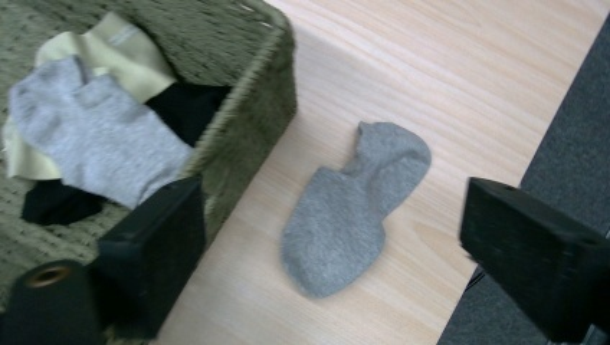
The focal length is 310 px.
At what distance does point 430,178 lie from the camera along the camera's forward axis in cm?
25.2

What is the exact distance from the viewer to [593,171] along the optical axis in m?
0.899

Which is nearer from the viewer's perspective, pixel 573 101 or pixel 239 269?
pixel 239 269

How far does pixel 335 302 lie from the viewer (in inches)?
9.72

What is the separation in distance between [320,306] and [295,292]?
0.022 metres

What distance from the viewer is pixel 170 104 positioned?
0.771 feet

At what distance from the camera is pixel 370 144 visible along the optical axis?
0.813 ft

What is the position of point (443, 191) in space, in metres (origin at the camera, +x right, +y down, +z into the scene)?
(0.112, 0.016, 0.251)

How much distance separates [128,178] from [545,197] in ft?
3.538

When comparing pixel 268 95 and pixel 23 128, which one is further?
pixel 23 128

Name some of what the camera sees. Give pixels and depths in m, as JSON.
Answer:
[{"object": "grey sock", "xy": [92, 135], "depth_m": 0.211}]

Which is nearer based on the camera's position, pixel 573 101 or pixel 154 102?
pixel 154 102

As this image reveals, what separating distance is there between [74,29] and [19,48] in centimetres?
5.0

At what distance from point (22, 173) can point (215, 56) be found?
0.519ft

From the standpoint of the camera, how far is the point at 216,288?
250 mm

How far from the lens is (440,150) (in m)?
0.254

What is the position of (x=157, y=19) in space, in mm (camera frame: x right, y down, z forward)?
(-116, -121, 245)

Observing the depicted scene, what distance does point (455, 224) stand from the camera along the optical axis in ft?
0.814
